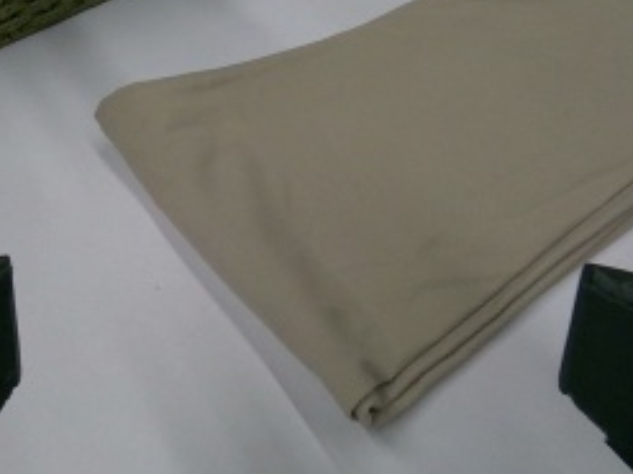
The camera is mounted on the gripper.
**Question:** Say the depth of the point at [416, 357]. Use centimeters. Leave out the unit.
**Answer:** 19.7

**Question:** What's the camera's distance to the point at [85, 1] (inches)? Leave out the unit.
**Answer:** 13.3

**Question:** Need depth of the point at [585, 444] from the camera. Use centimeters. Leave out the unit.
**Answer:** 18.6

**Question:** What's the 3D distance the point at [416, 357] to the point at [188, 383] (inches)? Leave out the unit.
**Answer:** 3.1

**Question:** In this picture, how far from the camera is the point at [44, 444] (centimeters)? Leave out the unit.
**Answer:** 18.0

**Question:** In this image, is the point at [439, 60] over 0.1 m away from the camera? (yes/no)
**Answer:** yes

